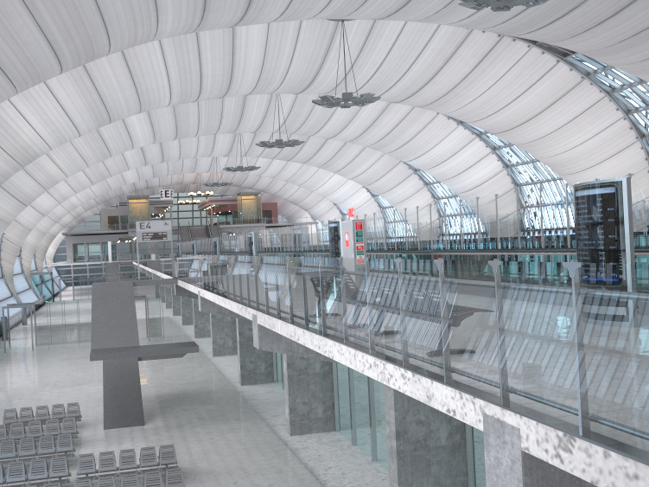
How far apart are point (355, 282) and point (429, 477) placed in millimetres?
8551

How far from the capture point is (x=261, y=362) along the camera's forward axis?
35214mm

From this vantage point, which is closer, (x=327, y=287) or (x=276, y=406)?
(x=327, y=287)

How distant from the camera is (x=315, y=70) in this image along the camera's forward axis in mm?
49500

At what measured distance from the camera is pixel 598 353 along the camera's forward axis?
175 inches

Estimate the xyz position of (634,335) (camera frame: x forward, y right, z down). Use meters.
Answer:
(4.12, 1.65, 0.49)

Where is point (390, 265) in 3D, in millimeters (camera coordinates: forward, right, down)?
(7649, 653, 215)

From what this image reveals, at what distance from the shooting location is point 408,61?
49.5 meters

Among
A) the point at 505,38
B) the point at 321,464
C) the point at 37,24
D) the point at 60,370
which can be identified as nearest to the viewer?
the point at 321,464

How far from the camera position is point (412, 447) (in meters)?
15.8

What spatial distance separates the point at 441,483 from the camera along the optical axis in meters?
16.0

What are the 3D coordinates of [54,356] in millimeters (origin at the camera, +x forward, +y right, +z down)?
(47146, -16687, 7006)

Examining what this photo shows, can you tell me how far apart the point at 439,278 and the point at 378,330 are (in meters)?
1.74

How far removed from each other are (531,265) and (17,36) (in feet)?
86.8

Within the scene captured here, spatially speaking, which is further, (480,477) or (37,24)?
(37,24)

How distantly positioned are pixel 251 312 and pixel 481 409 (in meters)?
9.95

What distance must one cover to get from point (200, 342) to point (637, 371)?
49297mm

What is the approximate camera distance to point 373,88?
53.1 metres

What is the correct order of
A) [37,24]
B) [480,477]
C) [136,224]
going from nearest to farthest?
[480,477]
[37,24]
[136,224]

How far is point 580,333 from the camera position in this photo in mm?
4596

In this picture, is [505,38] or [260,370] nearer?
[260,370]

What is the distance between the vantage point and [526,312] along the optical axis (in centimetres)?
518

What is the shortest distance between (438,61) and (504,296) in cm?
4618
